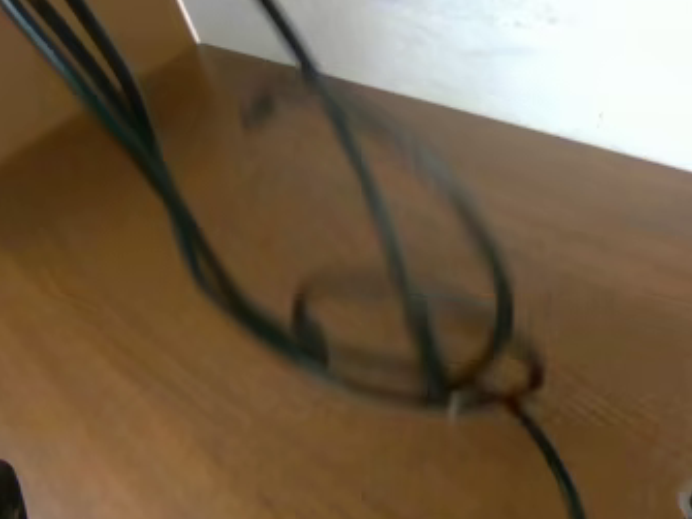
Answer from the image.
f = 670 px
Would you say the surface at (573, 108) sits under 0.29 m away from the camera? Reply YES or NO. NO
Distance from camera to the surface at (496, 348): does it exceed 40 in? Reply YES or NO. NO
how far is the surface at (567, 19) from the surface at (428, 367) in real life Straight line: 313 mm.
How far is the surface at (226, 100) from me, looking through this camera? 898 mm.
